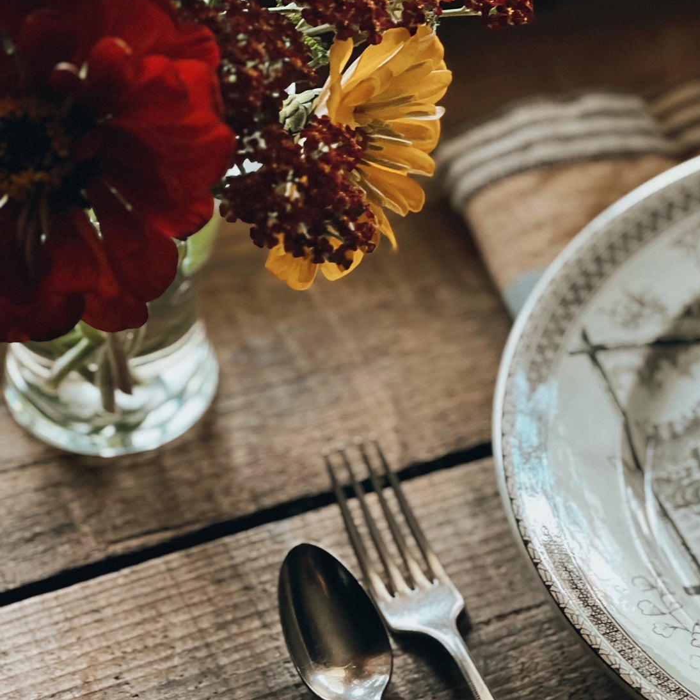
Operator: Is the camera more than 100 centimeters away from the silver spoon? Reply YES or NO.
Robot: NO.
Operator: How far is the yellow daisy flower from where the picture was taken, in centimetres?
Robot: 42.9 centimeters.
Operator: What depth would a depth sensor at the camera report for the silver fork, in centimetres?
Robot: 49.4 centimeters.
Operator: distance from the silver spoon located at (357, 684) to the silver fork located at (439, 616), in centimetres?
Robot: 3.4 centimeters.
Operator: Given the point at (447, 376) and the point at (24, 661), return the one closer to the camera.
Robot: The point at (24, 661).
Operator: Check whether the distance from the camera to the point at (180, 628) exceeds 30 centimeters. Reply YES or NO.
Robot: YES.
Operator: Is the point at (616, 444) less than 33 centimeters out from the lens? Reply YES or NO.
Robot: NO.
